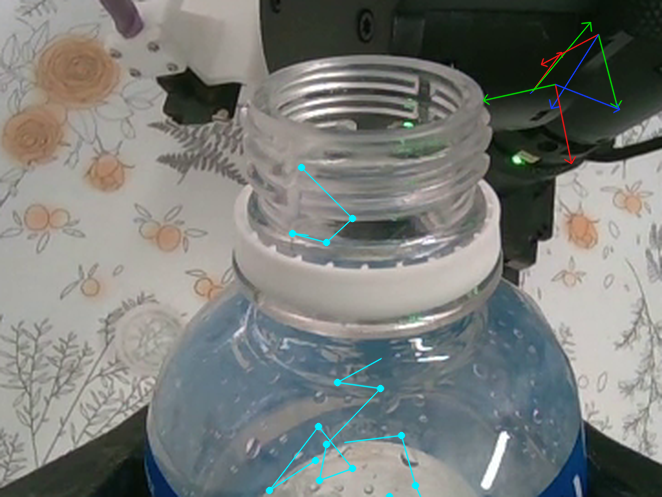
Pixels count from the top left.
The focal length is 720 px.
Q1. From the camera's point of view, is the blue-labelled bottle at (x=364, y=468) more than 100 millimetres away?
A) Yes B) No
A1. B)

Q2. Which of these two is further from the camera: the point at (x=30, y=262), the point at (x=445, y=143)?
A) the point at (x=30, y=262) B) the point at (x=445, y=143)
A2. A)

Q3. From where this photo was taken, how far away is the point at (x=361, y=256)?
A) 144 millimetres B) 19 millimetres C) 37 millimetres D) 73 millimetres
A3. D)

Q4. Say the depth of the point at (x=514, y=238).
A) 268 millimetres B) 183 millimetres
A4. A)

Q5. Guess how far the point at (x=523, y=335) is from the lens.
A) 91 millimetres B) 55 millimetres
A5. A)

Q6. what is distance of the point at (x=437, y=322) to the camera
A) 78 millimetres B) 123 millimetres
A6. A)

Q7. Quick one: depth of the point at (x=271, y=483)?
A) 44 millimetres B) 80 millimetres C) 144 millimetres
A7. B)

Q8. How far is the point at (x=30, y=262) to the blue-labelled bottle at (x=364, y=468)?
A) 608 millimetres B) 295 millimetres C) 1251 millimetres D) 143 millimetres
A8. B)

